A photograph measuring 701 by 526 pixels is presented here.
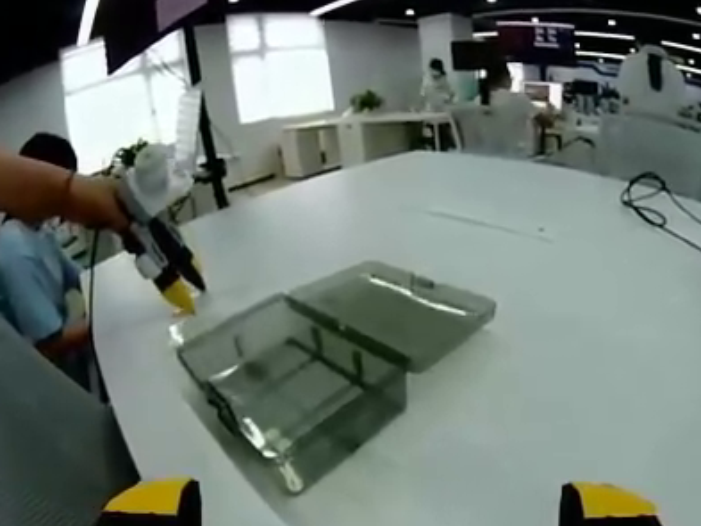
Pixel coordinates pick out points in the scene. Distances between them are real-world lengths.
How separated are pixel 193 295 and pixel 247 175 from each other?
4979mm

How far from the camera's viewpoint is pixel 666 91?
1408 mm

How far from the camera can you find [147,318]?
458mm

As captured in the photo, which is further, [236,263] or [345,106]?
[345,106]

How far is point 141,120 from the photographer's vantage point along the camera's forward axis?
413.4 cm

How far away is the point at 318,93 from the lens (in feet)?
18.055

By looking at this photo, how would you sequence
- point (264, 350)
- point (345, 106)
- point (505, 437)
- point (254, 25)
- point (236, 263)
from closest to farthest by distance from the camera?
point (505, 437)
point (264, 350)
point (236, 263)
point (254, 25)
point (345, 106)

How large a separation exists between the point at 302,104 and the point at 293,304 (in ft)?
18.592

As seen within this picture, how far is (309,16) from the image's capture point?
5065 mm

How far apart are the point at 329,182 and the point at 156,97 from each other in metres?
4.504

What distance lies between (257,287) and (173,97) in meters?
4.992

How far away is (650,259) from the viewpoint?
422 millimetres

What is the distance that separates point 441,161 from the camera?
3.798ft

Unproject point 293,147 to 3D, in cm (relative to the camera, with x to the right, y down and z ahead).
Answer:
(-77.9, -157.8, 491.6)

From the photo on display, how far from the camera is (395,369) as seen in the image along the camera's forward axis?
236 millimetres

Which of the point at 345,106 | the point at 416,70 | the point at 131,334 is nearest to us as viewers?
the point at 131,334

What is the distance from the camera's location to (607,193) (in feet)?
2.414

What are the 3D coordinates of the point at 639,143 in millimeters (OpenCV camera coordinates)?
(829, -394, 836)

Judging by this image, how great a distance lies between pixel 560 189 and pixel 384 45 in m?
6.326

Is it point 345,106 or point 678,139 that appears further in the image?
point 345,106

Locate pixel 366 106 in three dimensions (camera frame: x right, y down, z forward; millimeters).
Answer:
(165, -1944, 4376)

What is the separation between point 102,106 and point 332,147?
3.169 m

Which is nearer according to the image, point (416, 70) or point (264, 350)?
point (264, 350)
